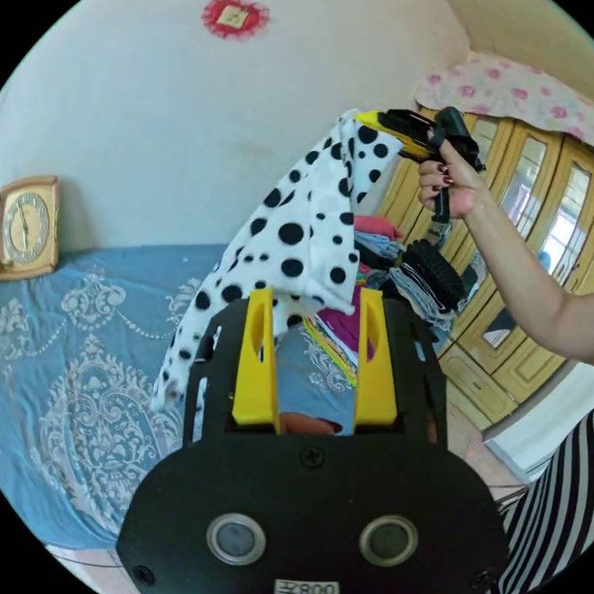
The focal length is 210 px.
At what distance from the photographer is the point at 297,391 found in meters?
0.66

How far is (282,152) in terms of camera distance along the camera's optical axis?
3.658 feet

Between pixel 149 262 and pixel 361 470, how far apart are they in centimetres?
116.2

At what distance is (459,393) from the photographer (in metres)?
1.54

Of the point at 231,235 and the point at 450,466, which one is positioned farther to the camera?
the point at 231,235

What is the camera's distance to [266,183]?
119.6cm

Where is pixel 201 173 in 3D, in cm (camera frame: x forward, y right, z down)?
(95.8, -51.4, -64.6)

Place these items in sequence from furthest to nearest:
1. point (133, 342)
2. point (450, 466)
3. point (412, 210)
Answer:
point (412, 210)
point (133, 342)
point (450, 466)

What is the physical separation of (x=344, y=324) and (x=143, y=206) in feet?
3.74

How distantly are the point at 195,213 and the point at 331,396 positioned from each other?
1138mm

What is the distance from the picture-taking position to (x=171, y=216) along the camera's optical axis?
1007 millimetres

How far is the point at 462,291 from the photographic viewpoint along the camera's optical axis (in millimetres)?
992

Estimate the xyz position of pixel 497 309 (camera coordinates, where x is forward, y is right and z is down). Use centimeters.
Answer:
(117.7, 155.6, 9.4)

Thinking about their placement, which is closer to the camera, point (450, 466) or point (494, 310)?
point (450, 466)

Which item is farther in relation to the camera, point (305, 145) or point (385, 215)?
point (385, 215)

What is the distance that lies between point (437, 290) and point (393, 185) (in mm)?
1220

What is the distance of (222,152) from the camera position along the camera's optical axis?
37.07 inches

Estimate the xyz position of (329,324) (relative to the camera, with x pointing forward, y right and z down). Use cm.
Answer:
(83.9, 12.9, 11.1)

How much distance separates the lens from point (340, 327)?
0.82 metres

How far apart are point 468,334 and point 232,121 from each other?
2261 mm

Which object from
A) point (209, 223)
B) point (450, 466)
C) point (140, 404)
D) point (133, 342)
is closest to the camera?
point (450, 466)

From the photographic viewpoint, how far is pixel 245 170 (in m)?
1.08
